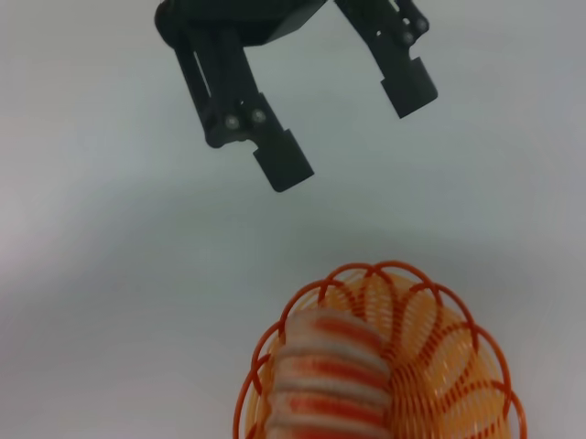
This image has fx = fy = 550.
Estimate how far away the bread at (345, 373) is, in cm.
28.0
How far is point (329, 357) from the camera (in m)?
0.265
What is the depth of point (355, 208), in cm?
35.0
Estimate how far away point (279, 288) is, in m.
0.323
